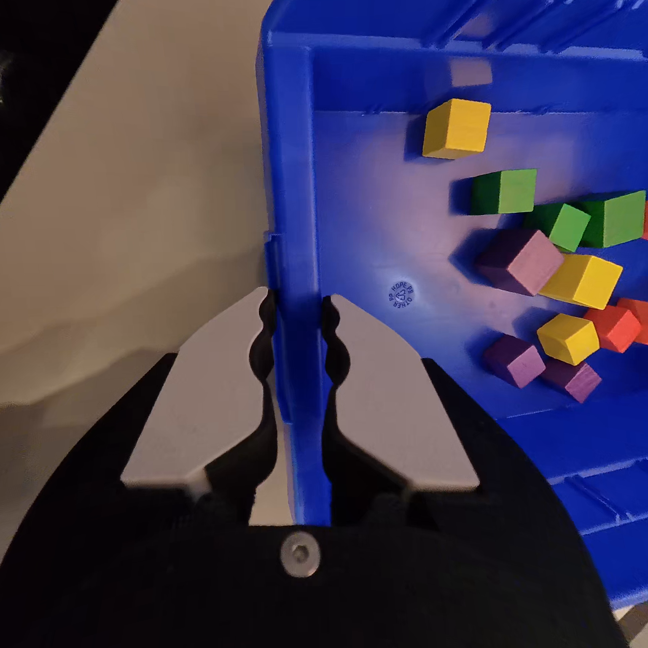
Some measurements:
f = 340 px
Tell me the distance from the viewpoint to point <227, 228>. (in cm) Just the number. 16.1
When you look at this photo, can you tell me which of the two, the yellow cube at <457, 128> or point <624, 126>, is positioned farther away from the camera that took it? point <624, 126>
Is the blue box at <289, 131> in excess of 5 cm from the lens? Yes
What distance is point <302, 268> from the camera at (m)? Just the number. 0.126
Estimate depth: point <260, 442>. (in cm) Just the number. 7.2
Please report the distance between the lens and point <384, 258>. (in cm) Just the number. 18.5
